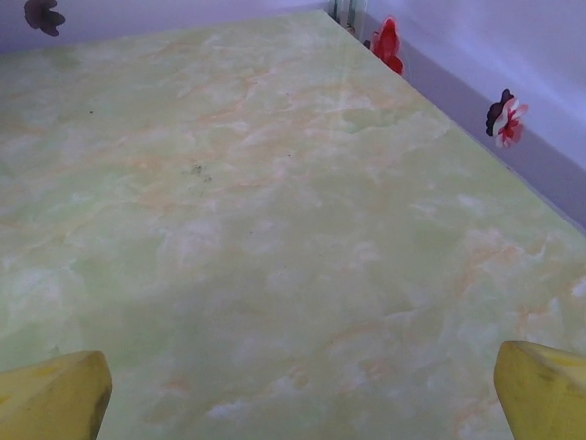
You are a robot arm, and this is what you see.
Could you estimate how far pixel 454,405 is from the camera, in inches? Approximately 6.0 inches.
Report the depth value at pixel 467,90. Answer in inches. Approximately 13.6 inches.
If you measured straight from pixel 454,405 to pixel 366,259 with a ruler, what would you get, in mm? Approximately 76 millimetres.
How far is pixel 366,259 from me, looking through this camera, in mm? Approximately 201 millimetres.
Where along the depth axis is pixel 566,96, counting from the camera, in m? Approximately 0.268 metres.
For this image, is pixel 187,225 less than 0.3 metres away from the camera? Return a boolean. True
